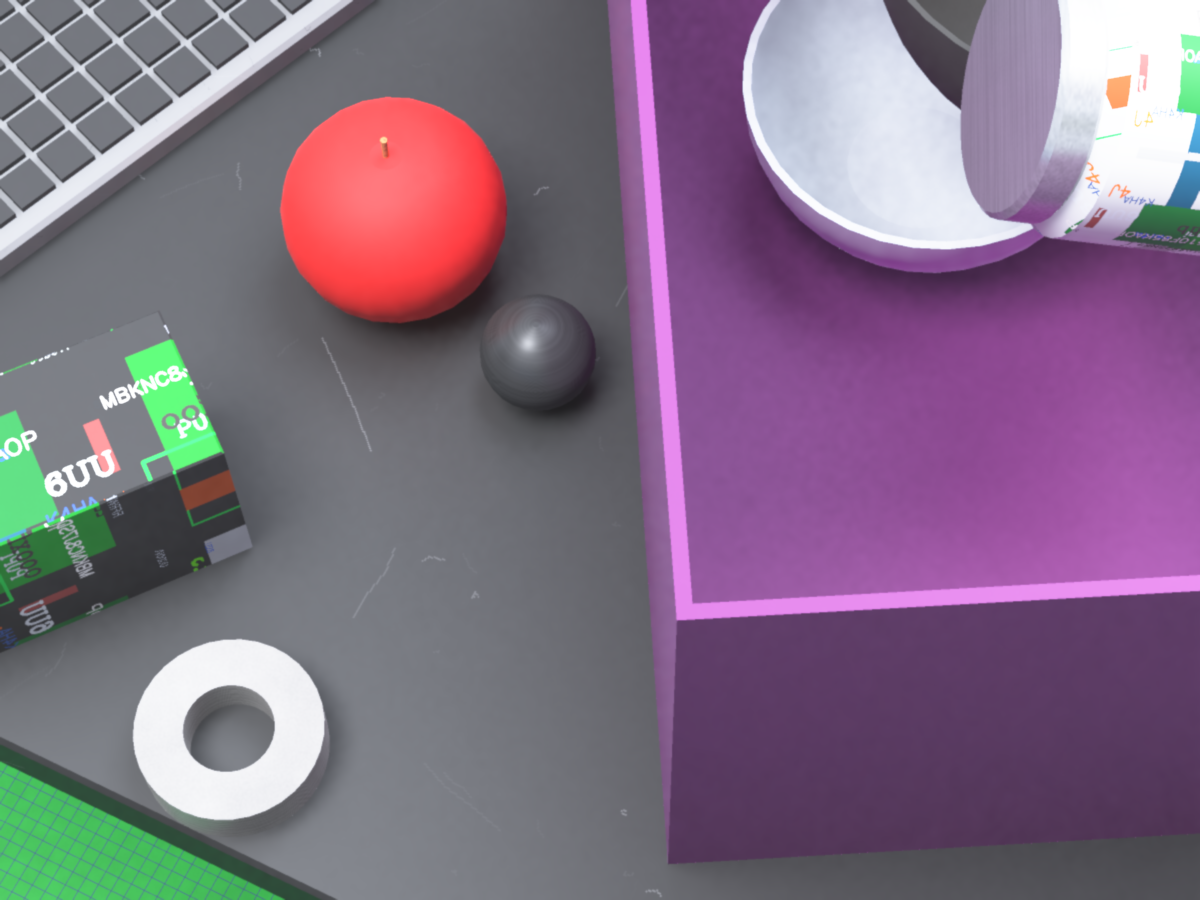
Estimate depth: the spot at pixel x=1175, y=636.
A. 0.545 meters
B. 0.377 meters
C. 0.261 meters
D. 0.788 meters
D.
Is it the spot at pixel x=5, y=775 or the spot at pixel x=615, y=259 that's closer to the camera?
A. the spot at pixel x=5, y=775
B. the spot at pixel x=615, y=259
B.
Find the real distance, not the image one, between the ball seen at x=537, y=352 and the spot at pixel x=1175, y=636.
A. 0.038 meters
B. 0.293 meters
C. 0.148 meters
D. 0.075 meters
B.
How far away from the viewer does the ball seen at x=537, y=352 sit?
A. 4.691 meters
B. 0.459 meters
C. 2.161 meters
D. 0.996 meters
D.
